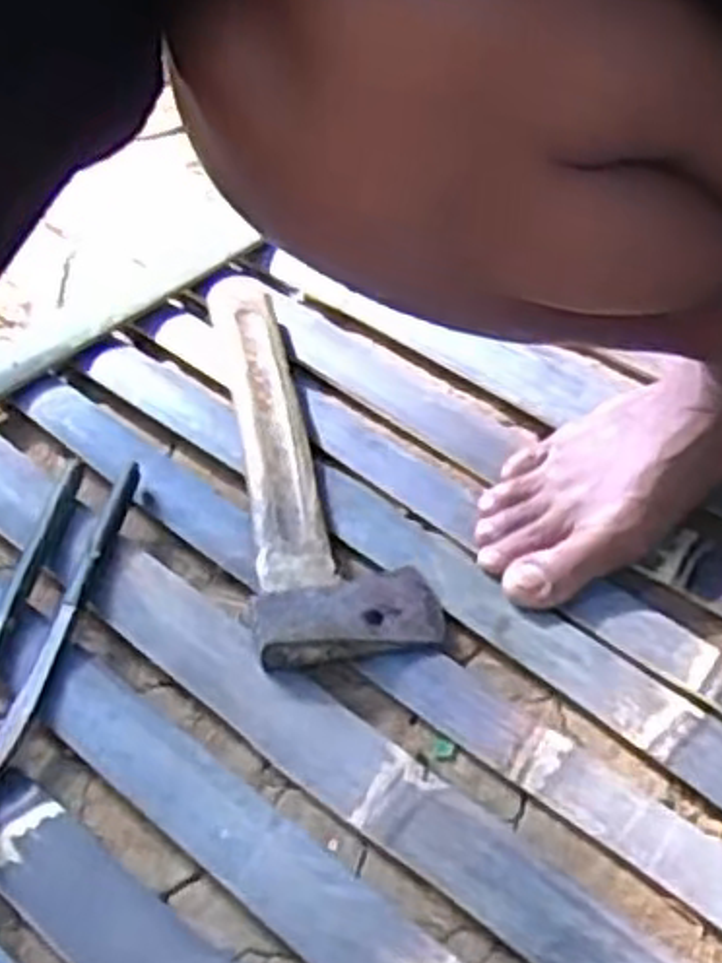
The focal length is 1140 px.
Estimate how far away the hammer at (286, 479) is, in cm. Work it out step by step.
Opposite edges: (254, 279), (315, 666)
Actual size across the view ≈ 21.4 cm
Size in the image = √((315 − 254)² + (666 − 279)²) = 392 px
Distance = focal length × actual size / size in the image = 1140 × 21.4 / 392 = 62.2 cm
